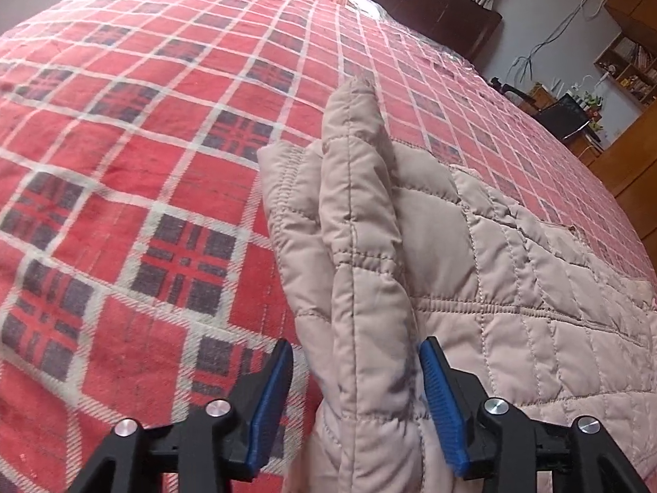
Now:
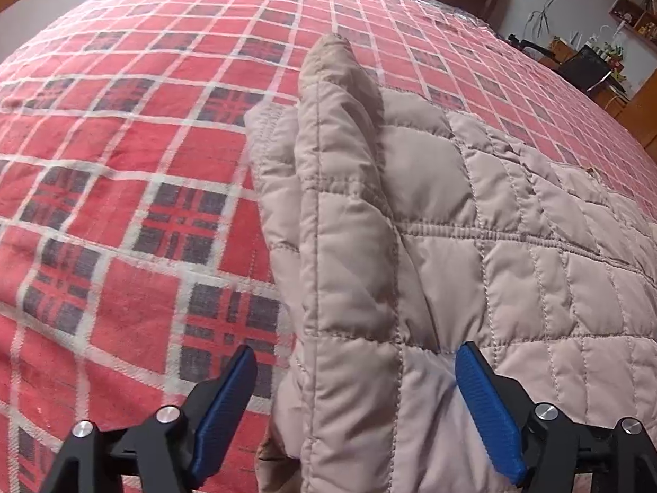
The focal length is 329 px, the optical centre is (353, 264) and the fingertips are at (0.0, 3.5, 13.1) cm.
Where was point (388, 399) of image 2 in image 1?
[416, 472]
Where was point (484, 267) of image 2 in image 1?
[483, 340]
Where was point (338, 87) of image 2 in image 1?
[369, 147]
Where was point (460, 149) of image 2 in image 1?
[466, 216]
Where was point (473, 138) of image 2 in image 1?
[478, 202]
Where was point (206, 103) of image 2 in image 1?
[212, 126]
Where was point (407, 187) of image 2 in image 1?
[419, 262]
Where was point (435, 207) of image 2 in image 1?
[442, 281]
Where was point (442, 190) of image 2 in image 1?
[450, 264]
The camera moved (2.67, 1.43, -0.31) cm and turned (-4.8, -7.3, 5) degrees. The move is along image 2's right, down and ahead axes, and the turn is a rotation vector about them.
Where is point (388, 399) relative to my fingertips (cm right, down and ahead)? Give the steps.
Match in image 1: (416, 472)
Lens distortion: too large to triangulate
Depth ≈ 9.6 cm
Right of the camera ≈ 1.1 cm
Down from the camera ≈ 4.2 cm
From the fingertips = (right, down, depth) - fingertips = (1.1, 4.2, 9.6) - (0.0, 3.5, 13.1) = (1.1, 0.7, -3.5) cm
Would the fingertips close on that exact spot? maybe
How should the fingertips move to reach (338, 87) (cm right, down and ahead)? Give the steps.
Match in image 1: (369, 147)
Lens distortion: noticeable, but triangulation still works here
Corrected for the turn = (369, 147) rotated by (4.8, 7.3, -5) degrees = (401, 110)
Disparity in x = 401 - 338 = 63 px
Pixels from centre = 401 - 353 = 48 px
Depth = (focal length × move right - pixels from centre × move ahead) / disparity = (329 × 2.67 - 48 × (-0.31)) / 63 = (878.43 - (-14.88)) / 63 = 893.31 / 63 = 14.2 cm
Right of the camera ≈ -0.7 cm
Down from the camera ≈ -8.5 cm
From the fingertips = (right, down, depth) - fingertips = (-0.7, -8.5, 14.2) - (0.0, 3.5, 13.1) = (-0.7, -12.0, 1.1) cm
Would the fingertips close on that exact spot? no
